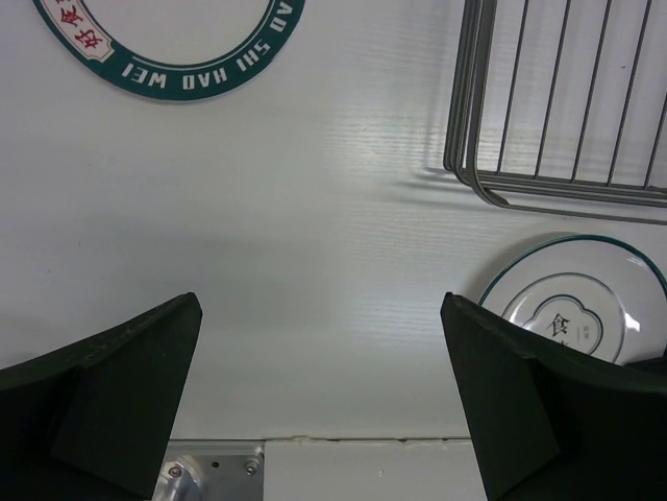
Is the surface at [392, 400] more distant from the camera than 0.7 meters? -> No
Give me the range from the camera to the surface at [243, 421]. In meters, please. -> 0.344 meters
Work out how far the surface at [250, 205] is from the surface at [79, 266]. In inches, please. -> 5.4 inches
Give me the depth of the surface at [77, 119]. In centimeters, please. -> 28.2 centimeters
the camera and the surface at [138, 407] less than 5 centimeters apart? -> No
